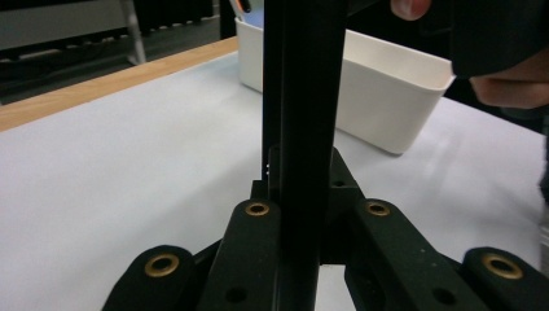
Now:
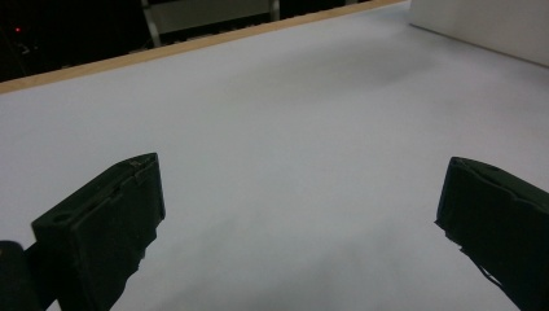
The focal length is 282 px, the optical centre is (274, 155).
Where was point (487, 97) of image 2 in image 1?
hidden
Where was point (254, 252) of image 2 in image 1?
out of view
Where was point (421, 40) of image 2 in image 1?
[251, 107]
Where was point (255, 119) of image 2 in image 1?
[24, 281]
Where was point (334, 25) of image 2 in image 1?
[164, 88]
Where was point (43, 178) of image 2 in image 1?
out of view
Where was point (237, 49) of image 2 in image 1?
[26, 142]
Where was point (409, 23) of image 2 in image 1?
[242, 83]
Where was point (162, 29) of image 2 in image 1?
out of view
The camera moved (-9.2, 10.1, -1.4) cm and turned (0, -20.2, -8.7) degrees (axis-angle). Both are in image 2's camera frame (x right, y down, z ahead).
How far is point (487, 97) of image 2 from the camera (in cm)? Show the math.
Same point in image 1: hidden, so can't triangulate
Depth by eye: about 28.0 cm
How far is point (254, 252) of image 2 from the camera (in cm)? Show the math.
Same point in image 1: out of view, so can't triangulate
Depth by eye: about 16.4 cm
